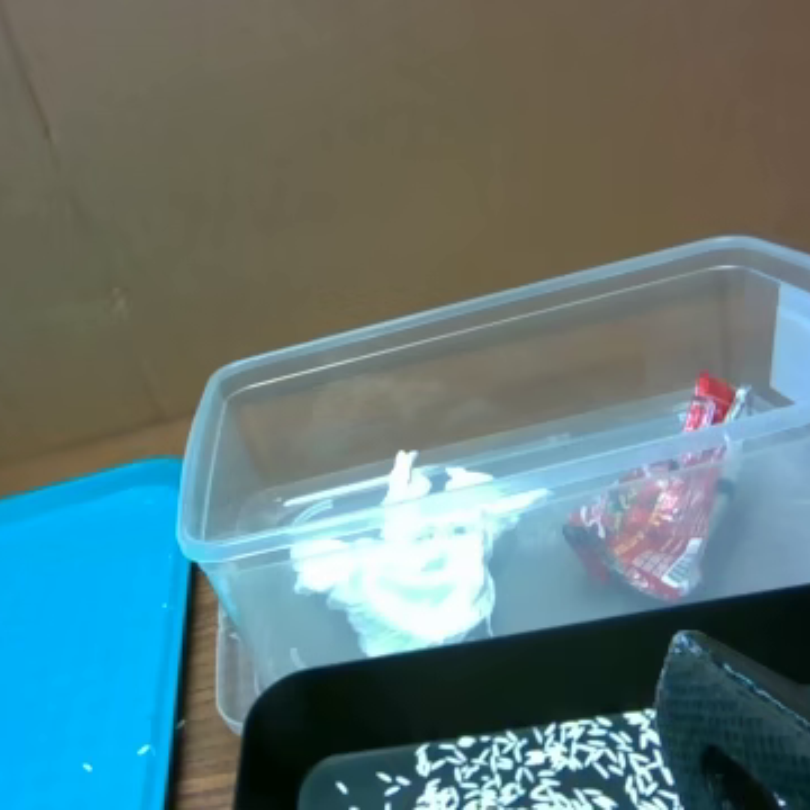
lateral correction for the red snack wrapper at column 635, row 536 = right
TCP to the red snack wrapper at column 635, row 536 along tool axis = 6.7 in
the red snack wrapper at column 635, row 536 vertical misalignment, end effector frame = down 3.9 in
